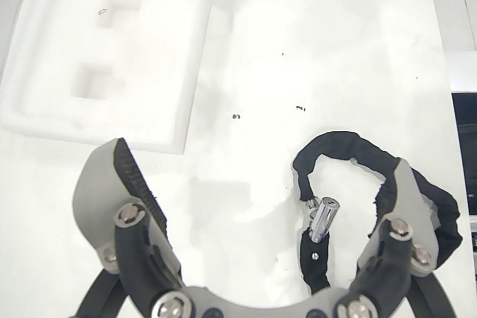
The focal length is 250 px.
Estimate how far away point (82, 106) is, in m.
0.262
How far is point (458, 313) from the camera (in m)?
0.268
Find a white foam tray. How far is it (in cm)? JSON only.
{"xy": [104, 61], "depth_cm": 27.6}
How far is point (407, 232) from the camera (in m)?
0.083
